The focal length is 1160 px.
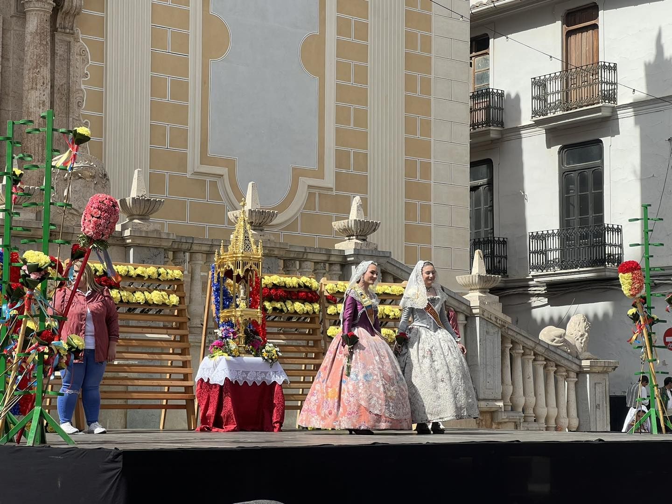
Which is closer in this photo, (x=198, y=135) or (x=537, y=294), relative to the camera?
(x=198, y=135)

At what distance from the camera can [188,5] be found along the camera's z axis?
15789 mm

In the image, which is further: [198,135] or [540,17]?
[540,17]

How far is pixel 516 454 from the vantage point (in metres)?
7.42

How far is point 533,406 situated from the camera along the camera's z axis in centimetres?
1374

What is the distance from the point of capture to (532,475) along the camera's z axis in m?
7.46

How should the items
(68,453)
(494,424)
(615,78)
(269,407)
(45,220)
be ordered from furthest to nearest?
(615,78) > (494,424) > (269,407) > (45,220) > (68,453)

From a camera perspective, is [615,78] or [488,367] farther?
[615,78]

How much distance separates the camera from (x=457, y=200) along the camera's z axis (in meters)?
18.2

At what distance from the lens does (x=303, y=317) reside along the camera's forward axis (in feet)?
41.4

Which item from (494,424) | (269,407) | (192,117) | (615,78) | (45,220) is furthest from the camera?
(615,78)

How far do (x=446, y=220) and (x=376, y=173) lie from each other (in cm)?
147

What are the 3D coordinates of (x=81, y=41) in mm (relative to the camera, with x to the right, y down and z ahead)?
(-3263, -2706, 14883)

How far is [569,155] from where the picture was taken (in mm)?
24516

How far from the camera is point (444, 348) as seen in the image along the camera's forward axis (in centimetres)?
997

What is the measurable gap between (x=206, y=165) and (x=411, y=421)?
697 cm

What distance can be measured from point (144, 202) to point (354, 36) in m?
6.44

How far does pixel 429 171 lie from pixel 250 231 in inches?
273

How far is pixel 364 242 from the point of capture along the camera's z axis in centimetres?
1374

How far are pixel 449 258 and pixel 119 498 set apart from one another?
489 inches

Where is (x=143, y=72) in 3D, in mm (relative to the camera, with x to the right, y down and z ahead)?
(-2527, -2367, 15250)

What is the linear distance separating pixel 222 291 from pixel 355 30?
24.7 ft

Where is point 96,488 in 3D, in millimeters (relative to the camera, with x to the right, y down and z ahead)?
(-1228, 1211, 5938)
